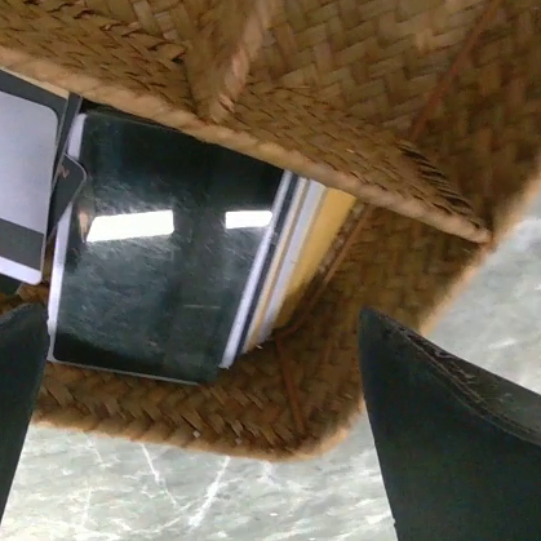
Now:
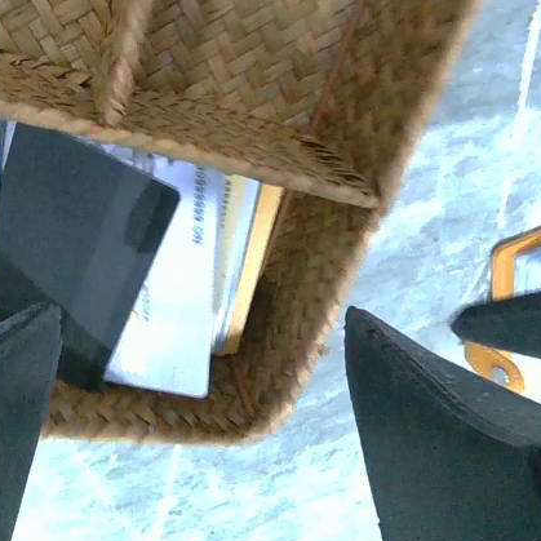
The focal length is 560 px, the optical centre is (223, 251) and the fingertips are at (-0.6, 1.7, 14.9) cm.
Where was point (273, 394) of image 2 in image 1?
[327, 415]
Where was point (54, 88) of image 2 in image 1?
[146, 62]
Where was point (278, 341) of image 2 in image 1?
[338, 357]
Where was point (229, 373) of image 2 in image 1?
[279, 380]
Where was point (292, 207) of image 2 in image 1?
[375, 215]
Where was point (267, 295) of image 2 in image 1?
[331, 303]
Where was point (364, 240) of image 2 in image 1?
[464, 275]
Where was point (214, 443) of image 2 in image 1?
[260, 458]
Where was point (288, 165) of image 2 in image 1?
[395, 183]
